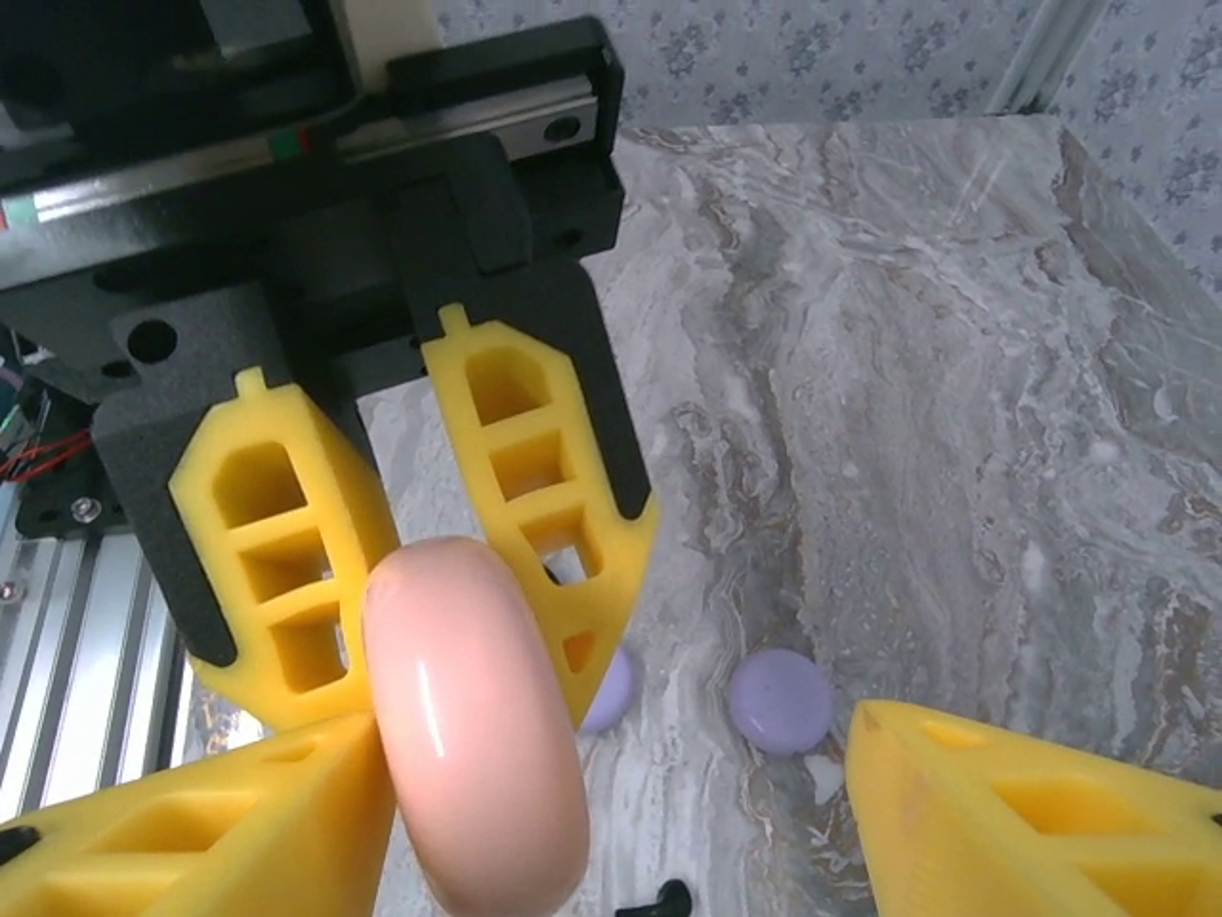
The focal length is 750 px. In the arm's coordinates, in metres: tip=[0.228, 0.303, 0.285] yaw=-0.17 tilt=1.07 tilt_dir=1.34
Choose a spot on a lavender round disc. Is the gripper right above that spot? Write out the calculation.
Lavender round disc: pixel (778, 688)
Where the gripper would land: below the picture
Error right in the picture ≈ 0.101 m
Error up in the picture ≈ 0.091 m
Picture right, in the arm's axes = (cos(yaw), sin(yaw)) = (cos(-0.17), sin(-0.17)) = (0.986, -0.169)
Picture up, in the arm's axes = (-sin(yaw), cos(yaw)) = (0.169, 0.986)
Move = error right × picture right + error up × picture up = 0.101 × (0.986, -0.169) + 0.091 × (0.169, 0.986) = (0.115, 0.073) m
New position = tip + move = (0.228, 0.303) + (0.115, 0.073) = (0.343, 0.376) m
Distance to move = √(0.115² + 0.073²) = 0.136 m
Lined up (within 0.02 m)? 0.136 ≥ 0.02, so no
